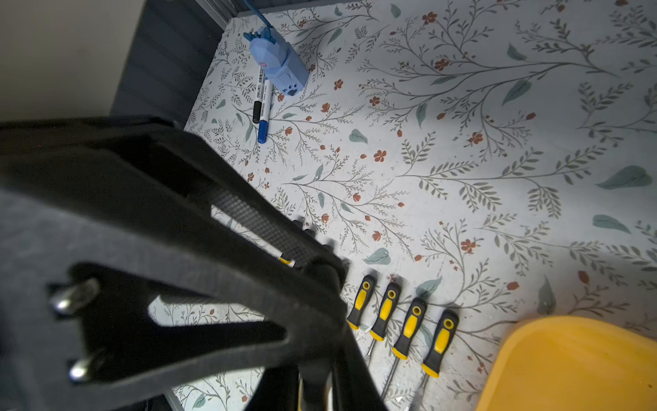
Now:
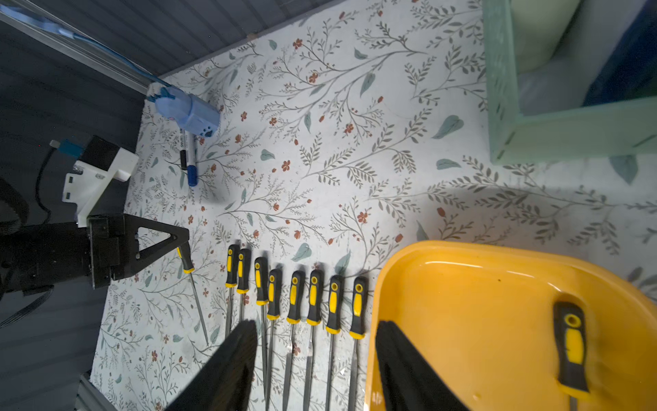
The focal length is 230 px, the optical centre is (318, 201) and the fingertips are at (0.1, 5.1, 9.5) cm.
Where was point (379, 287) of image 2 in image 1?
[504, 357]
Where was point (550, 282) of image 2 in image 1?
out of view
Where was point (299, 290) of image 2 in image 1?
[367, 297]
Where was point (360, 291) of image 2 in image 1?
[449, 328]
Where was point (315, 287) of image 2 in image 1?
[390, 302]
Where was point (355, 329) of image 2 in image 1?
[429, 364]
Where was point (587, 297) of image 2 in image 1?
out of view
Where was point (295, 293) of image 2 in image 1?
[363, 299]
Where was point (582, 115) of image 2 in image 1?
out of view
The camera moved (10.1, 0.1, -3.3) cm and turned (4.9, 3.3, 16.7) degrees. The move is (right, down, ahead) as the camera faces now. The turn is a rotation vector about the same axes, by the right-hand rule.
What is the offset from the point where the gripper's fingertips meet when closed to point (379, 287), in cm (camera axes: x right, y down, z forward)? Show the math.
In image 1: (504, 357)
Lens distortion: small
With the camera's turn undone = (504, 357) rotated by (-4.9, -3.3, -16.7) degrees = (531, 318)
Disparity in x = 531 − 379 = 152 px
Pixels from centre = 531 − 318 = 213 px
Depth = (focal length × move right − pixels from centre × move ahead) / disparity = (230 × 10.1 − 213 × (-3.3)) / 152 = (2323 − (-702.9)) / 152 = 3025.9 / 152 = 19.9 cm
Right of the camera ≈ 5.3 cm
Down from the camera ≈ 6.9 cm
From the fingertips = (right, down, depth) − fingertips = (5.3, 6.9, 19.9) − (0.1, 5.1, 9.5) = (5.2, 1.8, 10.4) cm
Between the fingers? no
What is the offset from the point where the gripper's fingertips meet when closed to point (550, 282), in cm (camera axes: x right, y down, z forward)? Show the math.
In image 1: out of view, so can't triangulate
Depth by eye ≈ 19.4 cm
Right of the camera ≈ 19.6 cm
Down from the camera ≈ 6.4 cm
From the fingertips = (right, down, depth) − fingertips = (19.6, 6.4, 19.4) − (0.1, 5.1, 9.5) = (19.5, 1.3, 9.9) cm
Between the fingers? no
